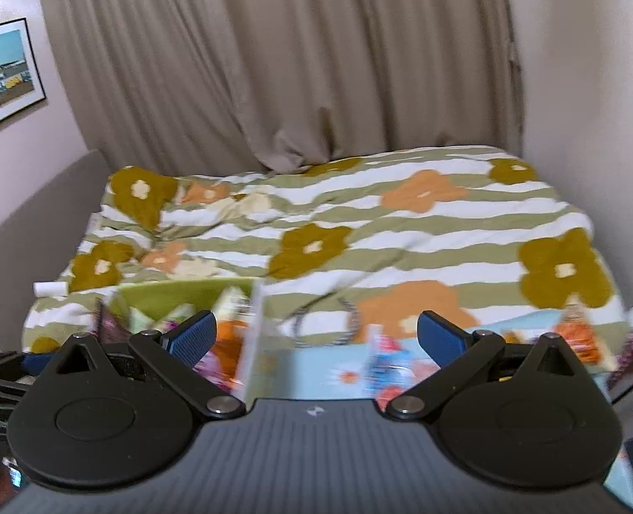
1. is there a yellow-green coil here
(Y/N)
N
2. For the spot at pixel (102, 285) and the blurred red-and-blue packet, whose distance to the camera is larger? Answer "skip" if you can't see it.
the spot at pixel (102, 285)
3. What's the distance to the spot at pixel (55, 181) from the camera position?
~1.010m
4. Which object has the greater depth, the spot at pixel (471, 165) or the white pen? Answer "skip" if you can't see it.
skip
